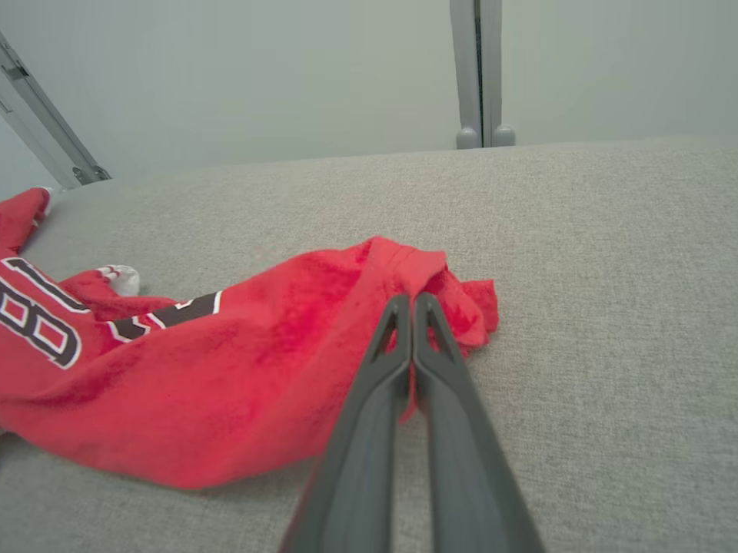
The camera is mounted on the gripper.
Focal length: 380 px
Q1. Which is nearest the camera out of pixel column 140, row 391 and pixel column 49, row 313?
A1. Pixel column 140, row 391.

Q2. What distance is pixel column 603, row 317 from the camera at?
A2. 19.1 centimeters.

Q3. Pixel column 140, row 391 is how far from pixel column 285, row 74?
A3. 69.9 centimeters.

